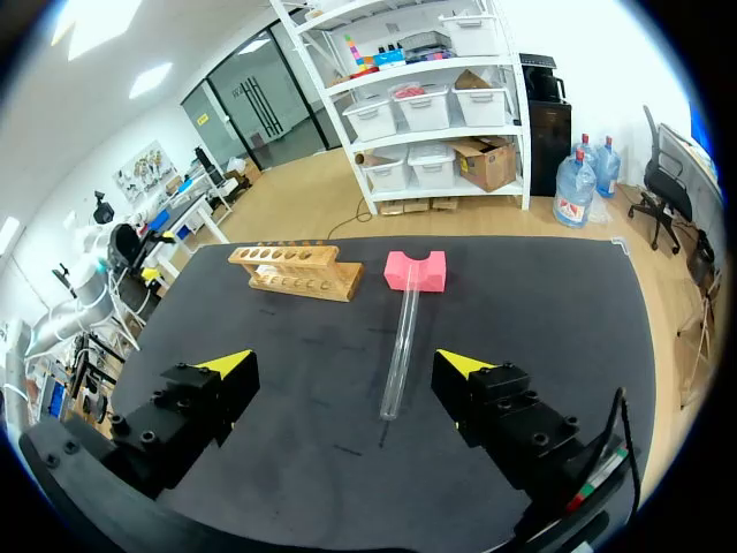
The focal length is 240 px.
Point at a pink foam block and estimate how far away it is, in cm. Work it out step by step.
Position in the image: (431, 270)
Edges: (384, 271), (445, 271)
Apparent span = 445 - 384 = 61 px
Real span ≈ 8.3 cm
Distance from the camera = focal length * real span / apparent span = 240 * 8.3 / 61 = 32.7 cm
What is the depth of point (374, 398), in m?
0.257
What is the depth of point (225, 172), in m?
3.932
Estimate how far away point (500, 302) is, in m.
0.275
